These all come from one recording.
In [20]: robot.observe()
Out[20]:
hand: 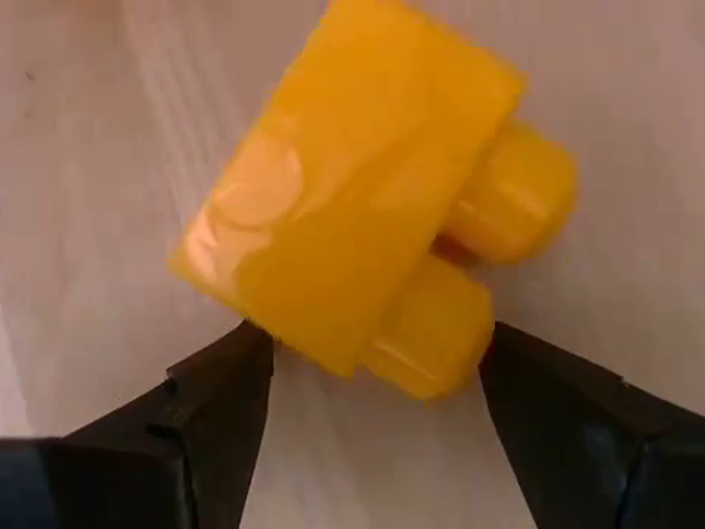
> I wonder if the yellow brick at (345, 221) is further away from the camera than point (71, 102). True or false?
False
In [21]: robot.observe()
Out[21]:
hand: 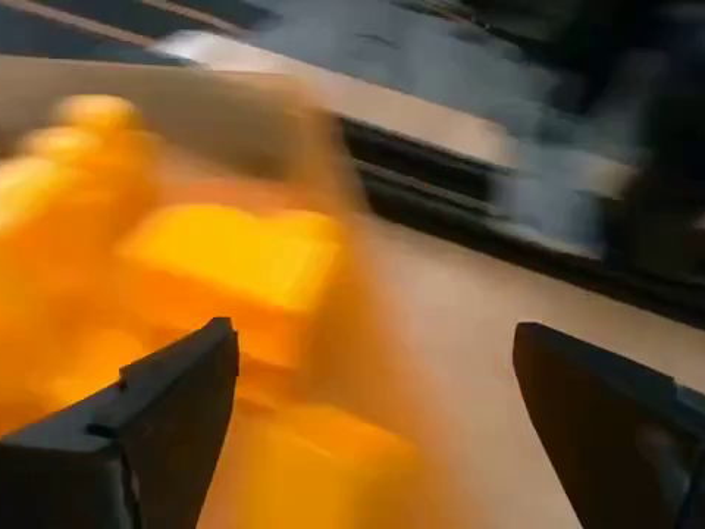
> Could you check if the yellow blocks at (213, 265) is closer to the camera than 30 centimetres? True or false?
True
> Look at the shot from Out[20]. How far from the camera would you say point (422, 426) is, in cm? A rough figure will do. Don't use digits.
Eleven centimetres
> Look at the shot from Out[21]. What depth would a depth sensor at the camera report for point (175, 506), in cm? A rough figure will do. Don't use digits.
Seven centimetres
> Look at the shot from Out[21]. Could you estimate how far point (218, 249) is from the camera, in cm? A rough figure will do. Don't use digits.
Seventeen centimetres
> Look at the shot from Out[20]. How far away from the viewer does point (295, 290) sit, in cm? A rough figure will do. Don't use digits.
Eight centimetres
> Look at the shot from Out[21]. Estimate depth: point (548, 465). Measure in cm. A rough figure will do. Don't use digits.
Twenty centimetres
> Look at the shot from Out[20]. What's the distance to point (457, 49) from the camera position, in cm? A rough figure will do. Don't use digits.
Eight centimetres
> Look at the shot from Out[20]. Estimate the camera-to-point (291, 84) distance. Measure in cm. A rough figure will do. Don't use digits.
Eight centimetres
